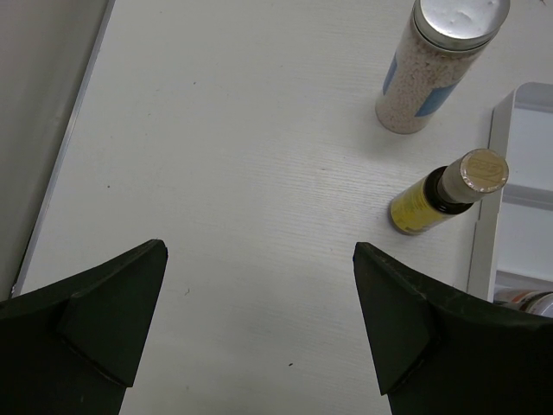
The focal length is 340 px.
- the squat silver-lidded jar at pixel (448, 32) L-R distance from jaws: Right: 0.120 m
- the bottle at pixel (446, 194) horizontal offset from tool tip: Right: 0.121 m
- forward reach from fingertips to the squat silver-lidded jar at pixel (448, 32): 0.148 m
